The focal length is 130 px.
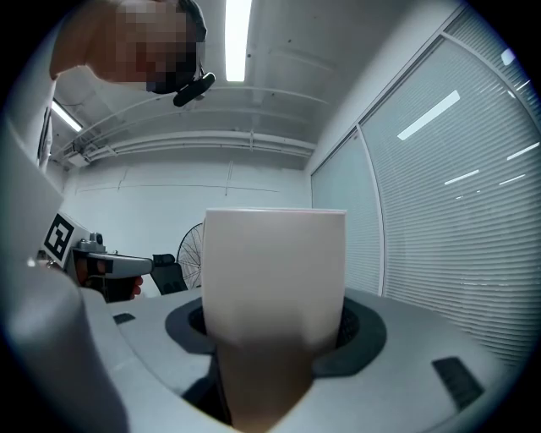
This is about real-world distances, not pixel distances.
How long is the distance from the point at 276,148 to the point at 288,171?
558mm

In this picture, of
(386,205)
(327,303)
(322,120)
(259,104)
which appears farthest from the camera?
(259,104)

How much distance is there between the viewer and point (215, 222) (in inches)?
2.84

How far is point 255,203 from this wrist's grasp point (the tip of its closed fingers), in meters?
2.057

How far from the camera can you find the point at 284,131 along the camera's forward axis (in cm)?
230.5

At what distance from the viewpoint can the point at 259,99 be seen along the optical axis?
175.1 centimetres

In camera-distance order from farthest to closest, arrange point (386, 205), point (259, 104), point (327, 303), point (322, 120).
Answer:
1. point (259, 104)
2. point (322, 120)
3. point (386, 205)
4. point (327, 303)

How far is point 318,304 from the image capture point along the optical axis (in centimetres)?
7.0

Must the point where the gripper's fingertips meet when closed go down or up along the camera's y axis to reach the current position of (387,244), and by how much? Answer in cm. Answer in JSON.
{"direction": "down", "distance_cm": 14.1}

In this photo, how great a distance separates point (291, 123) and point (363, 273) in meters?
2.829

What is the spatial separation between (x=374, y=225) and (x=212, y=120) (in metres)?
3.092

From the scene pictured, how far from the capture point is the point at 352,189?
111.4 centimetres

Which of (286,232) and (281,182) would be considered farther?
(281,182)

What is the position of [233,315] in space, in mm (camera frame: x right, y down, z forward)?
(-25, 64, 68)

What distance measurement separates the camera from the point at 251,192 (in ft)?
7.097

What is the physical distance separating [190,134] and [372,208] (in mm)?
2466

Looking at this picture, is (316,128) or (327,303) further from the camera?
(316,128)

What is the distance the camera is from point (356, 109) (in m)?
0.946

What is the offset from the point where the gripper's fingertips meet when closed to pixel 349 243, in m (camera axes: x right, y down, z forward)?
(0.749, 0.197, 0.992)

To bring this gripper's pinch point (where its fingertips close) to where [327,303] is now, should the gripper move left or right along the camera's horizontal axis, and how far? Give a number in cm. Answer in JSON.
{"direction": "right", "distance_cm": 4.3}

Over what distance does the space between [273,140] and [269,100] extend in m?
0.999

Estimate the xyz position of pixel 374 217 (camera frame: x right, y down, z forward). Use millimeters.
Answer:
(802, 5, 845)

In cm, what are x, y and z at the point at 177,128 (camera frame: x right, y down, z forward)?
(-192.3, -182.1, 193.4)

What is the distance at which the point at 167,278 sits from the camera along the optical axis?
4.563ft

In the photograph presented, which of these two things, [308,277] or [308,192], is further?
[308,192]

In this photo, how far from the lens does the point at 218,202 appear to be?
6.676ft

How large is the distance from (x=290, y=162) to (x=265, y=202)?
3.349 feet
